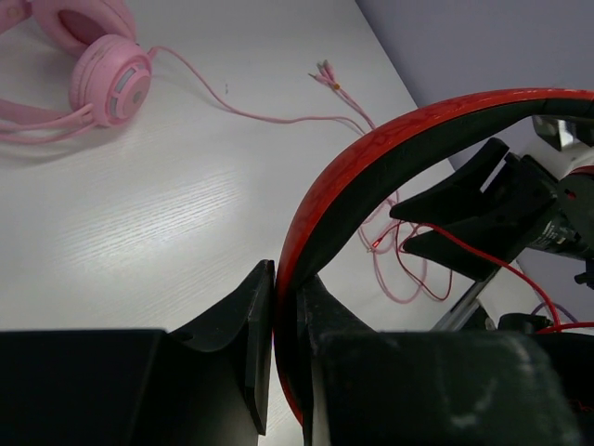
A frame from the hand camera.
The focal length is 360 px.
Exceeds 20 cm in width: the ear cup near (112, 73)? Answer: Nope.
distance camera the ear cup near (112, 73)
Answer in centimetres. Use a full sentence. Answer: The camera sees the ear cup near (112, 73) at a depth of 37.5 cm.
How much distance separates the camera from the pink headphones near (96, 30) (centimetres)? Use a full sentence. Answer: The depth of the pink headphones near (96, 30) is 41.2 cm.
